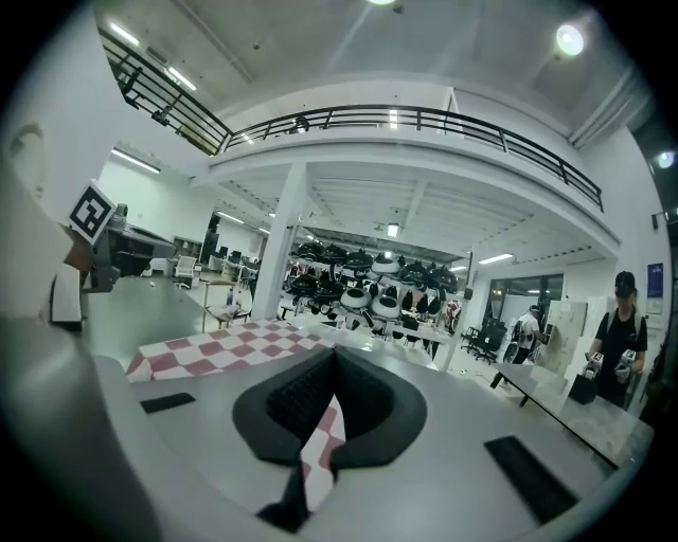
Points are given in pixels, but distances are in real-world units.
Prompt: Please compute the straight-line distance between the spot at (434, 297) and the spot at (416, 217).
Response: ~1.85m

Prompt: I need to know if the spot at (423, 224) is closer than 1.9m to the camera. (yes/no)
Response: No

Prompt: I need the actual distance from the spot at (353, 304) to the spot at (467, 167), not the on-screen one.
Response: Straight line: 1.87m.

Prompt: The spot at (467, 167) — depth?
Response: Depth: 1.23m.

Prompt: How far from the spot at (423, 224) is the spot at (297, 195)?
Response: Roughly 2.80m.

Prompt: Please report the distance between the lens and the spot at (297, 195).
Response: About 1.77m from the camera.

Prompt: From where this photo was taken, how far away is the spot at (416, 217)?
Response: It's about 3.02m away.

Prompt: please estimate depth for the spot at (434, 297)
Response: 1.89m.

